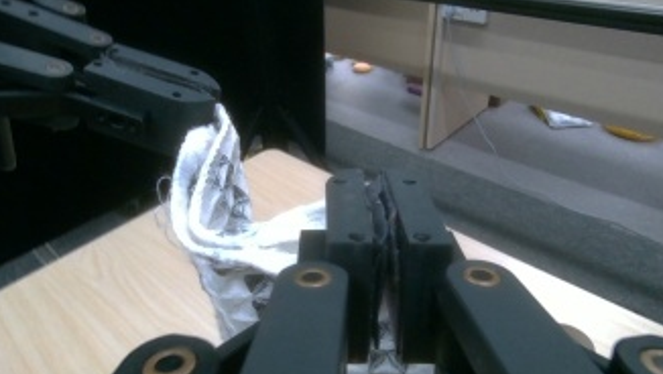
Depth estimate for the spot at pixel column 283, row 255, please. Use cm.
About 9.9 cm.
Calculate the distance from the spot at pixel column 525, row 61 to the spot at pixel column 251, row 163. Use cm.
My estimate is 117.3 cm.
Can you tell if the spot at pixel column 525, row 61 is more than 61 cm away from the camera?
yes
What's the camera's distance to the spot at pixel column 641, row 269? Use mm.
Roughly 1332 mm from the viewpoint.
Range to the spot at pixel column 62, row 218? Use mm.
Maybe 1025 mm.
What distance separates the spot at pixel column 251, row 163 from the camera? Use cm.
75.4 cm from the camera.
